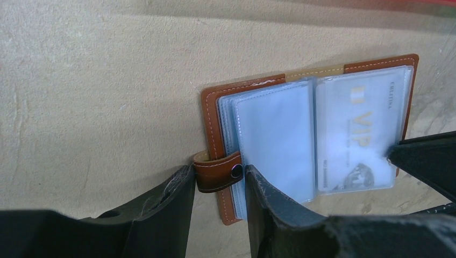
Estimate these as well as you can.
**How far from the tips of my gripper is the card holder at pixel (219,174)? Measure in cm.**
About 0.6 cm

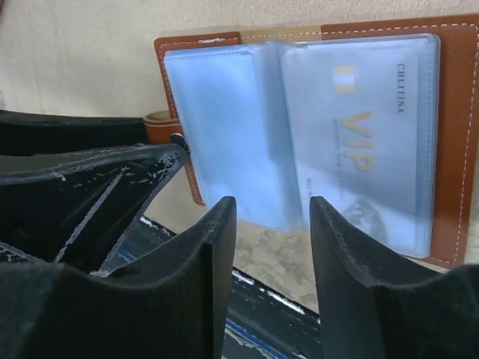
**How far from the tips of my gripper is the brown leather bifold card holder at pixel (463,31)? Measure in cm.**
About 9.2 cm

